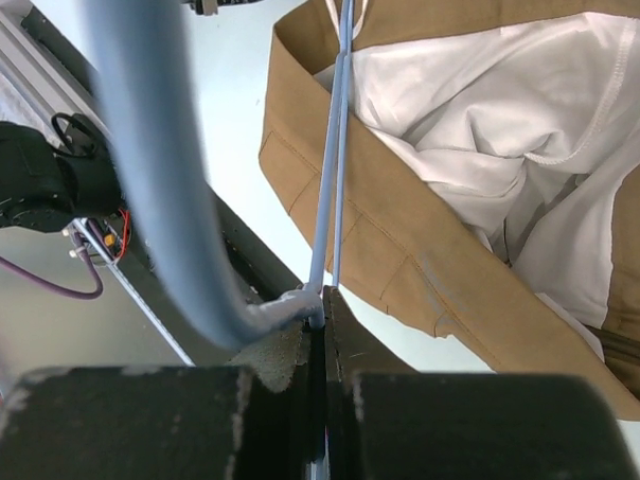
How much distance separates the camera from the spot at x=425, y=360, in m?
Close to 0.337 m.

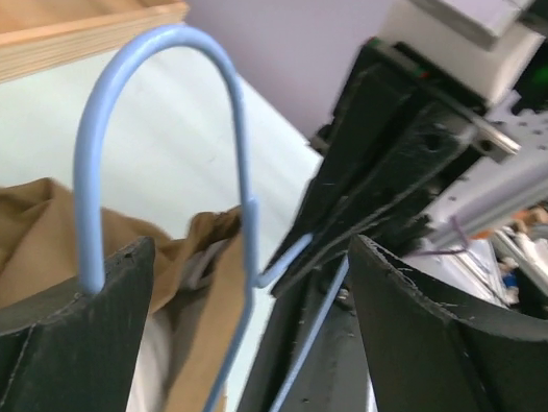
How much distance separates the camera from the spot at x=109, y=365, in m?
Close to 0.103 m.

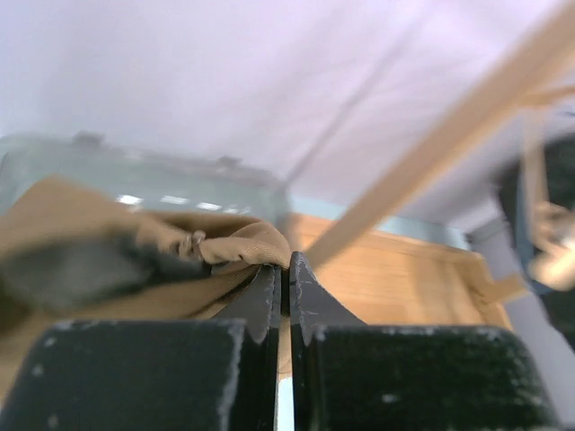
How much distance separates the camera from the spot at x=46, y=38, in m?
Close to 0.408 m.

